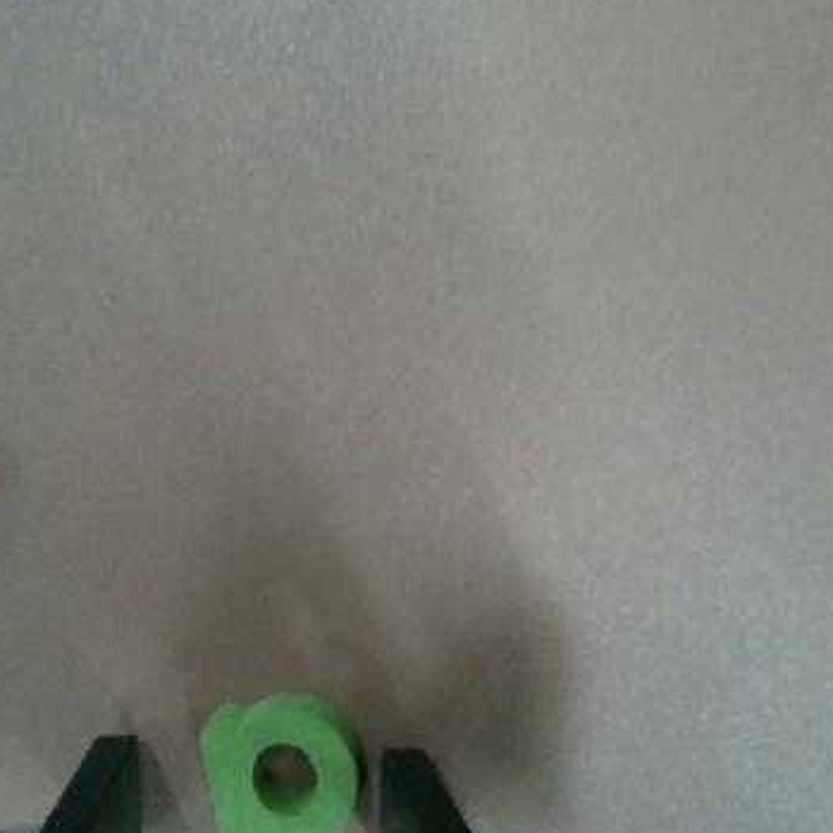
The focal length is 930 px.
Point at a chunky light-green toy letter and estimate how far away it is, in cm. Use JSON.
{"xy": [266, 819], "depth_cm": 14.7}
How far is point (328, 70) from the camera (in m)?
0.142
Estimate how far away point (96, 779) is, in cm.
14.4
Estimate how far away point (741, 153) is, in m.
0.137
